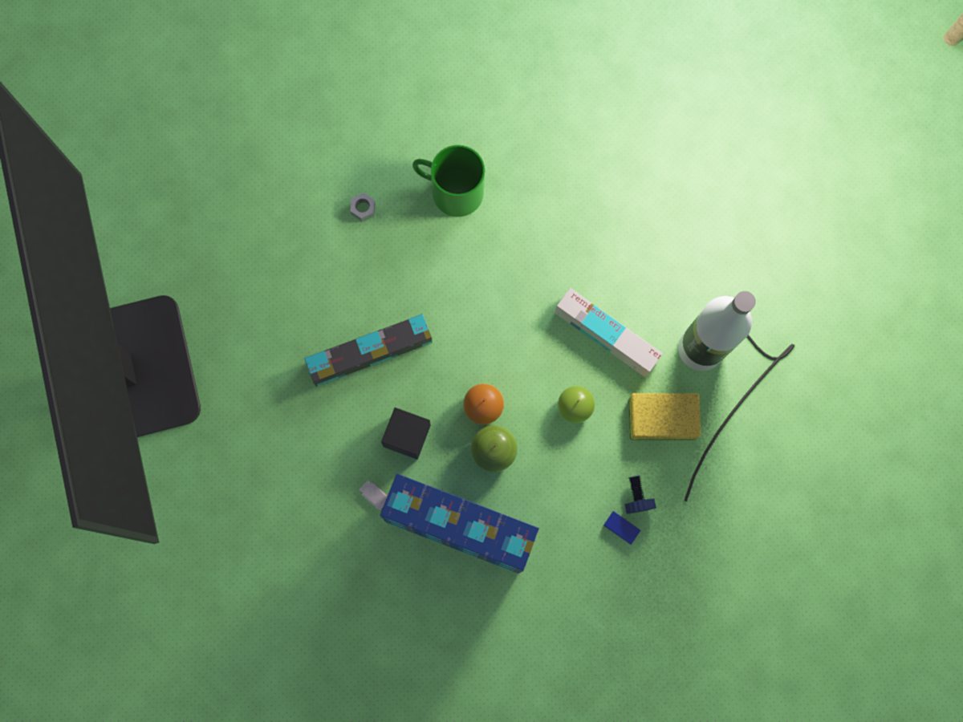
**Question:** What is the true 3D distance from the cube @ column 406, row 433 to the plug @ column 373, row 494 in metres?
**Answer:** 0.12m

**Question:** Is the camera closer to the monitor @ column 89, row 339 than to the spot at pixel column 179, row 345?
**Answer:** yep

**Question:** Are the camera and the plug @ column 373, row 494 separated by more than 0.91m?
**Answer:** yep

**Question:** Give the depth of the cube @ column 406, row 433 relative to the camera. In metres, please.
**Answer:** 1.80m

